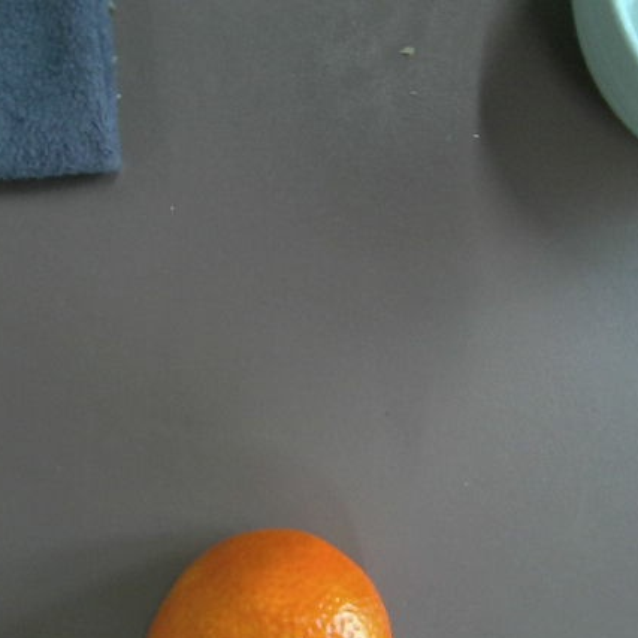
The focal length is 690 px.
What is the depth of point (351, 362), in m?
0.226
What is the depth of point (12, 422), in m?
0.217
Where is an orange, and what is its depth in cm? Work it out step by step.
Pixel: (271, 628)
Edges: (153, 623), (389, 623)
Span in pixels = 389 − 153 = 236 px
Actual span ≈ 6.4 cm
Distance = focal length × actual span ÷ span in pixels = 690 × 6.4 ÷ 236 = 18.7 cm
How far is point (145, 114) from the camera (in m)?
0.219
